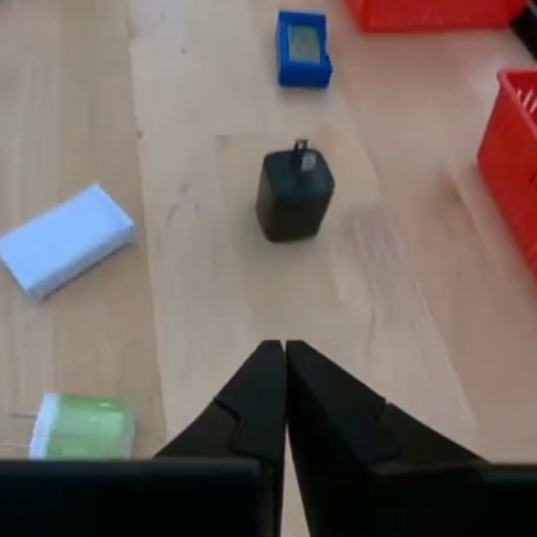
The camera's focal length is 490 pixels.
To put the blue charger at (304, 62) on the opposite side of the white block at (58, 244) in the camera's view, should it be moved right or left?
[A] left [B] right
A

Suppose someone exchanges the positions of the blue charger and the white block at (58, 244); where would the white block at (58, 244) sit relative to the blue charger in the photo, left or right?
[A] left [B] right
B

